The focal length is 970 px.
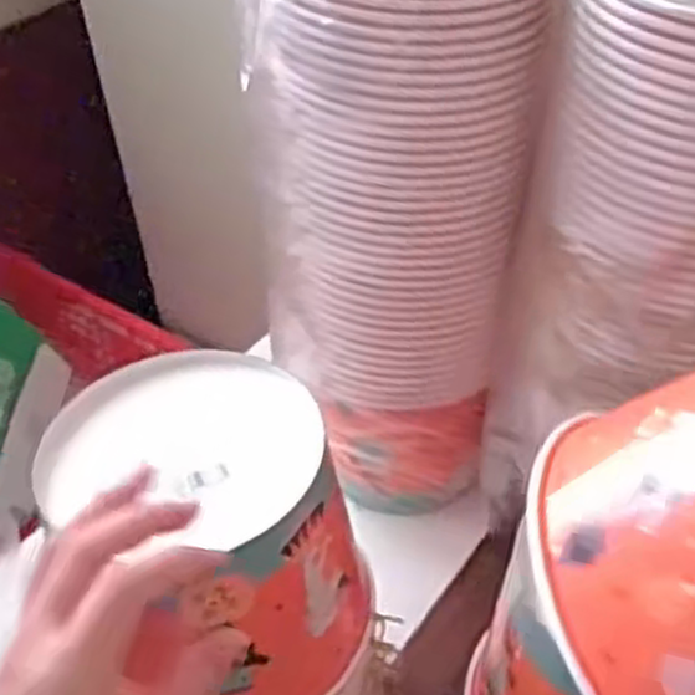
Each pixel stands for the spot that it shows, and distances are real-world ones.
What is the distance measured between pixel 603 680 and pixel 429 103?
1.051ft

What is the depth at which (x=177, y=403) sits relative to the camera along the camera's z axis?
1.601ft

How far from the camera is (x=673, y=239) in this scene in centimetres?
47.6

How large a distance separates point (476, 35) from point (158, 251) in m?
0.838

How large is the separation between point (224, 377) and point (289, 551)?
96mm

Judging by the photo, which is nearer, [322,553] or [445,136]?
[322,553]

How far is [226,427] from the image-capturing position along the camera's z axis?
480mm

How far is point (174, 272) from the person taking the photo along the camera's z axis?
129.6 centimetres

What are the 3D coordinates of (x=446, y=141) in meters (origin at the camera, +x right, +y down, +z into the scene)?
(0.056, -0.117, 0.545)

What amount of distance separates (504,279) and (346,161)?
0.394 ft

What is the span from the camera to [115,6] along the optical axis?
1.074 metres

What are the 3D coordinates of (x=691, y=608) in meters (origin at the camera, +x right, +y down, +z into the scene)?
(0.108, 0.082, 0.299)

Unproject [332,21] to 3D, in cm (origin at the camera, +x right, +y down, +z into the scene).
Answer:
(-0.7, -16.3, 48.3)

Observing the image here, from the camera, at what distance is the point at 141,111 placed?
45.84 inches

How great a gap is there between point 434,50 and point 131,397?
23.1 cm

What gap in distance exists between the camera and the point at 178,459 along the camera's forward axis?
18.53 inches

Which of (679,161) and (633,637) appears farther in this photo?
(679,161)

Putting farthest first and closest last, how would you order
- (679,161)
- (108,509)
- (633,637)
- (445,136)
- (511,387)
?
(511,387)
(445,136)
(679,161)
(108,509)
(633,637)

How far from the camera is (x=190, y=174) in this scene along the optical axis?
1.215 m

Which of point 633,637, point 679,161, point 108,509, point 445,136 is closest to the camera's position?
point 633,637

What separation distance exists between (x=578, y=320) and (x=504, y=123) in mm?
120

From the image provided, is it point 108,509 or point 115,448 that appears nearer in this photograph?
point 108,509

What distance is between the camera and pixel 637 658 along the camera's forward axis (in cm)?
31.1
